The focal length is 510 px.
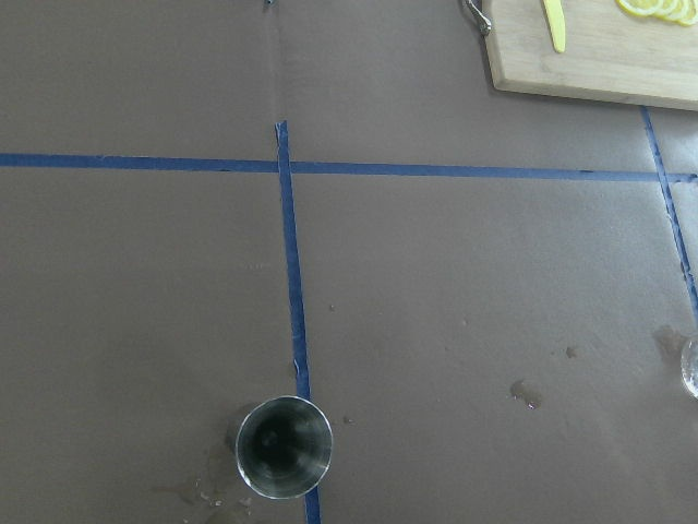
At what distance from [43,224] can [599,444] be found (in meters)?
0.466

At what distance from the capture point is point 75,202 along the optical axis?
0.356 metres

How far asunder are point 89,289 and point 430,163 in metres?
0.290

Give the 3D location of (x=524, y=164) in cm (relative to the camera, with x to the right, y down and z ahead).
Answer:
(16.5, -9.5, 48.1)

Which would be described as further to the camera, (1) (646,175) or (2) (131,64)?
(1) (646,175)

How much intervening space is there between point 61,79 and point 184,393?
0.815ft

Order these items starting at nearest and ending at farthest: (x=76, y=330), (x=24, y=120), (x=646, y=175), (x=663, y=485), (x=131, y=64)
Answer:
1. (x=76, y=330)
2. (x=24, y=120)
3. (x=131, y=64)
4. (x=663, y=485)
5. (x=646, y=175)

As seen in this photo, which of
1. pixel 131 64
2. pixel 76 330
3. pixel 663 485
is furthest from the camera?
pixel 663 485

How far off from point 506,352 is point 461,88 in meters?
0.248

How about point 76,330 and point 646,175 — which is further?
point 646,175

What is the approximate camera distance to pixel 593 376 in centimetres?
44.5

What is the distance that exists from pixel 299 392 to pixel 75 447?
147mm

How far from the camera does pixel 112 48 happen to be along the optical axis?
0.391 m

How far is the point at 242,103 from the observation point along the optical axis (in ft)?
1.352

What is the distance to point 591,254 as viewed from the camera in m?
0.477

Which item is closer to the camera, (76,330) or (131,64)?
(76,330)

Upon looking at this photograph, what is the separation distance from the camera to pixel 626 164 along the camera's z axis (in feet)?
1.704

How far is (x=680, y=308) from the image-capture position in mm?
492

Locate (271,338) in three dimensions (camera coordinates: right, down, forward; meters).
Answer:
(-0.058, 0.054, 0.372)

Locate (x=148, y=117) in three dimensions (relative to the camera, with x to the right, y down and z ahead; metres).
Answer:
(-0.153, -0.112, 0.386)

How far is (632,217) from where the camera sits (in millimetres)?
504

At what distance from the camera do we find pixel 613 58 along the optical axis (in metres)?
0.530

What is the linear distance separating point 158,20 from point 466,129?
0.279 metres
